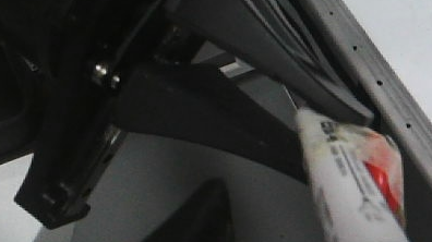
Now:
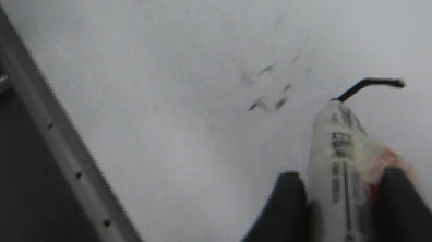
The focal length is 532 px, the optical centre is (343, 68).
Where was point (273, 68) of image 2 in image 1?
out of view
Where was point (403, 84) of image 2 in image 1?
out of view
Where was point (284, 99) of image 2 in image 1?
out of view
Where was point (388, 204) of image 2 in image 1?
on the gripper
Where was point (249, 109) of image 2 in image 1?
out of view
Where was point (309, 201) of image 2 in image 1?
on the gripper
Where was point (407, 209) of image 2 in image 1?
on the gripper
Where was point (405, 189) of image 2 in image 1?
on the gripper
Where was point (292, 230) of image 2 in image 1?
on the gripper
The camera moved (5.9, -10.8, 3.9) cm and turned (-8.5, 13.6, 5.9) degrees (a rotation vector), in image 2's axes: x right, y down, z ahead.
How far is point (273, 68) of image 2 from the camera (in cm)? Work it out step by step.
In image 1: out of view, so can't triangulate
Estimated depth ≈ 21.3 cm
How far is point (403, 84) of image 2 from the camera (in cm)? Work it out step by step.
In image 1: out of view, so can't triangulate
Estimated depth ≈ 18.7 cm
